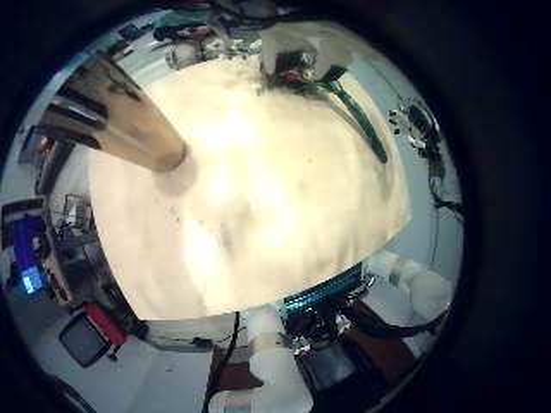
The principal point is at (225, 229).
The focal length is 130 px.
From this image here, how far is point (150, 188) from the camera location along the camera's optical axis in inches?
10.68

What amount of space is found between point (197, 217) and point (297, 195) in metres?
0.23

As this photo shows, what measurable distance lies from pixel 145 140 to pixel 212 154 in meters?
0.15

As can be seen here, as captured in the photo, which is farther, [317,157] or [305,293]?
[305,293]

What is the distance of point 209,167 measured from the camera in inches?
10.23

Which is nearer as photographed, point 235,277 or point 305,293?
point 235,277

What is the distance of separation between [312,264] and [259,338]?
220mm

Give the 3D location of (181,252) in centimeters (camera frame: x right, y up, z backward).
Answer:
(-10.7, -5.4, -29.1)

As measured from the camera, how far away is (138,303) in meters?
0.33

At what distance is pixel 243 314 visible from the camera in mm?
347

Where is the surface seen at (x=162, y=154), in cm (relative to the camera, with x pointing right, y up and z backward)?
(-11.3, 13.2, -19.1)

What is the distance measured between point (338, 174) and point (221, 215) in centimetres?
31.4

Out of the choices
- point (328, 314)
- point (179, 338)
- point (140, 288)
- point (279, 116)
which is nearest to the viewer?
point (279, 116)

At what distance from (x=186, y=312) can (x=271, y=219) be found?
1.106 feet

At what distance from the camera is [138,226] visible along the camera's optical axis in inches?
11.29

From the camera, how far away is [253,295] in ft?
0.98

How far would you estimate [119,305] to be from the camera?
3.340 feet

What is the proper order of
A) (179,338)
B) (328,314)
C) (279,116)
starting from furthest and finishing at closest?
(179,338) > (328,314) > (279,116)

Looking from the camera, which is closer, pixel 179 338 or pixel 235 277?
pixel 235 277

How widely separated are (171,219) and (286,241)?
10.54 inches

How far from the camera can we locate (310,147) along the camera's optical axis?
0.24 meters

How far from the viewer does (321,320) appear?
37.9 cm

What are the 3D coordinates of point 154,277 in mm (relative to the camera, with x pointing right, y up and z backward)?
(-197, -132, -306)
